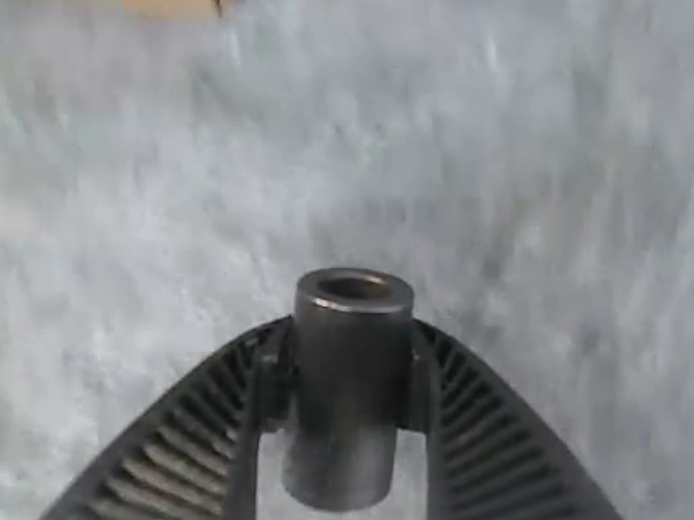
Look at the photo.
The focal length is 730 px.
Along the viewing direction, how far away is the black sleeve seen at (347, 394)? Reply in plain English.

Looking through the camera, the black sleeve seen at (347, 394) is about 114 millimeters away.

Along the viewing direction, how far away is pixel (187, 426)? Reply in plain English.

Looking through the camera, pixel (187, 426) is about 101 millimeters away.

Along the viewing direction, how far away is pixel (16, 352)? Reply in plain English.

Looking through the camera, pixel (16, 352) is about 140 millimeters away.

Along the viewing direction, how far away is pixel (465, 222)? Reply in plain English.

Looking through the camera, pixel (465, 222) is about 139 millimeters away.

Along the viewing direction, how far away is pixel (267, 196)? Reply in plain English.

Looking through the camera, pixel (267, 196) is about 138 millimeters away.

Along the viewing direction, how far away is pixel (522, 376)? Reply in plain English.

Looking through the camera, pixel (522, 376) is about 142 millimeters away.

depth from camera for pixel (437, 167)
Reply in plain English.

From the viewpoint of this photo, pixel (437, 167) is 138 millimeters away.

is pixel (654, 241) further away than 80 millimeters from cam
(yes/no)

yes

